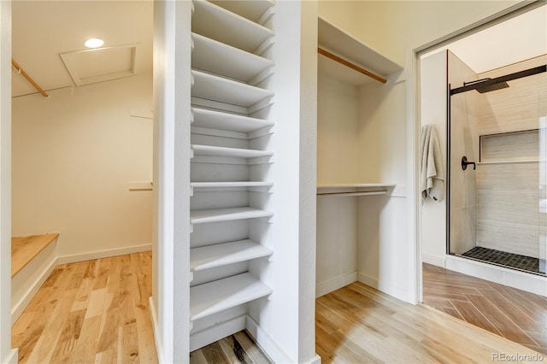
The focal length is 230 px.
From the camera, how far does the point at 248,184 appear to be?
1309 mm

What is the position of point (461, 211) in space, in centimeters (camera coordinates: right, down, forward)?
(210, 33, 263)

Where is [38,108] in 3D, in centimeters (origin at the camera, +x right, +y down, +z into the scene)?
(-266, -83, 266)

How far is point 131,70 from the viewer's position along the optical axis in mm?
3074

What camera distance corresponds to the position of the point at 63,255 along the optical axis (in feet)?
9.20

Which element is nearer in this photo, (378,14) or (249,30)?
(249,30)

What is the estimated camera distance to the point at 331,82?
211cm

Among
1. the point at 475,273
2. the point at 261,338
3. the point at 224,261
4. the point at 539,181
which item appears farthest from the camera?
the point at 475,273

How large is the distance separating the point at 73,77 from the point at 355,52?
2963 mm

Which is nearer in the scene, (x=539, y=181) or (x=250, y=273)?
(x=250, y=273)

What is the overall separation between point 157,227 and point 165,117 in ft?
2.20

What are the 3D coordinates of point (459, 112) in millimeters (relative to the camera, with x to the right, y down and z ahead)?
(2062, -773, 2604)

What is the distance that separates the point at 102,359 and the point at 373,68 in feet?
9.09

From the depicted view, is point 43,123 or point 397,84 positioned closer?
point 397,84

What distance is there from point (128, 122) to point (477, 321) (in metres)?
4.15

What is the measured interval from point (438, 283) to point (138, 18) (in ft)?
12.2

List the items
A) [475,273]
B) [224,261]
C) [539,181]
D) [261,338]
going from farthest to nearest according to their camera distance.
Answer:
[475,273] → [539,181] → [261,338] → [224,261]

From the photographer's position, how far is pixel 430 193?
258 centimetres

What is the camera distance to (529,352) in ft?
4.60

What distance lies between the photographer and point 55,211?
277cm

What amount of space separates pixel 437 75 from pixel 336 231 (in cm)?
213

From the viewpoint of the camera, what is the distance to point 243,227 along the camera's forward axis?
1668 millimetres

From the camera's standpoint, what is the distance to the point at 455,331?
62.6 inches
